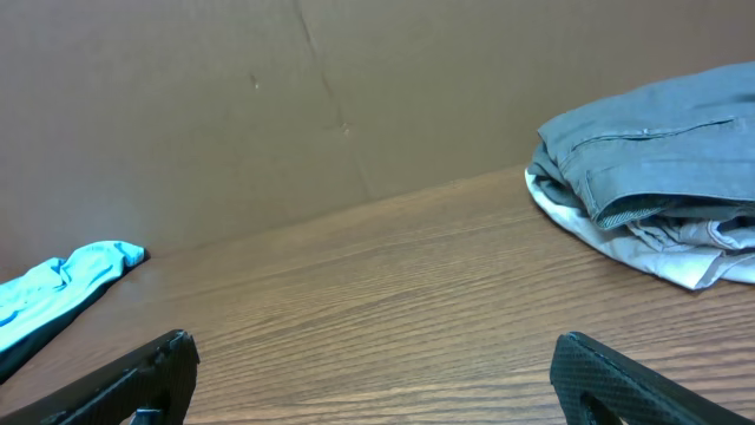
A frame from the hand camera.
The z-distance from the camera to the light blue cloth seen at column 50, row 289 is sixty-six centimetres.
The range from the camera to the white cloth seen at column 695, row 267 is thirty centimetres.
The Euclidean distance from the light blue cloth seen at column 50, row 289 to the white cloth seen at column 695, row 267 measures ninety centimetres.
